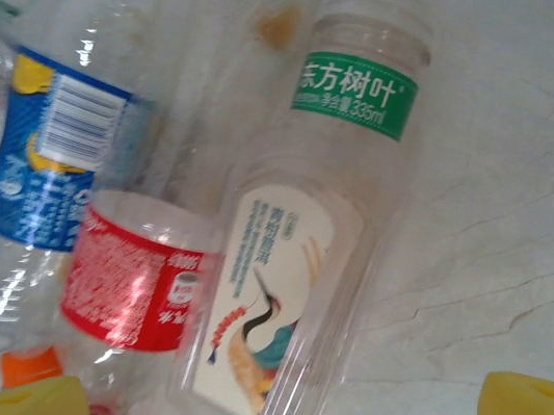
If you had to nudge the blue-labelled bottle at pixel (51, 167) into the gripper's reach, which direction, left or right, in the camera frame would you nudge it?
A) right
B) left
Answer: A
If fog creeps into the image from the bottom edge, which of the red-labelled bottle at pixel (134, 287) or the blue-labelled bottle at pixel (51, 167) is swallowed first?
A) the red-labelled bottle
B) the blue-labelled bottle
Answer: A
